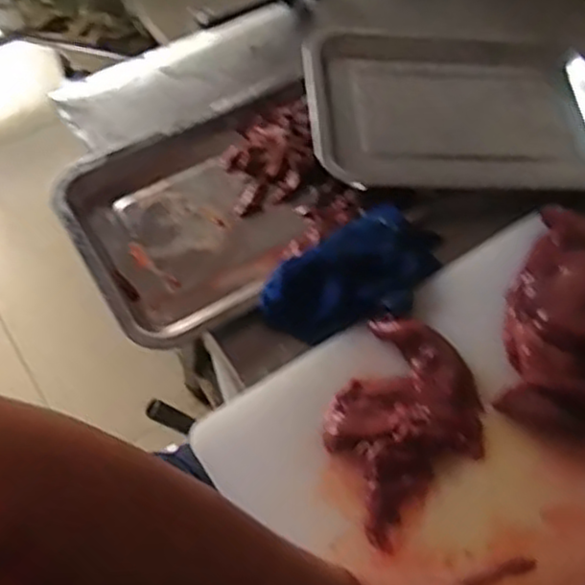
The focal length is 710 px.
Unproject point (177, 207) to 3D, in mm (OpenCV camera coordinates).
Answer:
(-105, -78, 663)

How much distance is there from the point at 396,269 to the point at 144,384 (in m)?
0.66

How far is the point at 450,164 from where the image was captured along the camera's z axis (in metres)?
0.68

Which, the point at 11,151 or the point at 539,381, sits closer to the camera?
the point at 539,381

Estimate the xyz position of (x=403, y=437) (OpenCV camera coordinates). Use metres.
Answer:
(0.083, 0.109, 0.530)

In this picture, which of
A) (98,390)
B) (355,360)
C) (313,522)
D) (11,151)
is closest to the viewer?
(313,522)

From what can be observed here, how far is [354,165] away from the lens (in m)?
0.66

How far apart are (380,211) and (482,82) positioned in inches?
9.00

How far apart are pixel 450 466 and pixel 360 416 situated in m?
0.08

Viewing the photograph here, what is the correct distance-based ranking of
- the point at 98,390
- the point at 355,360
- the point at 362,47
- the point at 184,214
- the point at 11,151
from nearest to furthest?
1. the point at 355,360
2. the point at 184,214
3. the point at 362,47
4. the point at 98,390
5. the point at 11,151

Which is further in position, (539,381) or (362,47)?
(362,47)

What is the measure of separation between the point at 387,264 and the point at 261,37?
34.8cm

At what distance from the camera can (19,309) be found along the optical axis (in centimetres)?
136.9

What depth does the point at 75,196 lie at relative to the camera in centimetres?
64.9

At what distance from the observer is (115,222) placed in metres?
0.65

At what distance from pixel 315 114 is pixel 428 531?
0.39 metres

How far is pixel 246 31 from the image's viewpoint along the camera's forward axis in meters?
0.79

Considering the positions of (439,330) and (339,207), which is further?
(339,207)

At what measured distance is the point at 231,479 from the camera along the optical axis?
1.736ft

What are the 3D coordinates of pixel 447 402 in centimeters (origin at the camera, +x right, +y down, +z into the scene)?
(12.1, 8.6, 55.0)

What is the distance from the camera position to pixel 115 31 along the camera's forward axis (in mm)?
1114

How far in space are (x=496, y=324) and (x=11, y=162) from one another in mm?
1294

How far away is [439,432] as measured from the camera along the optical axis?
53.9cm
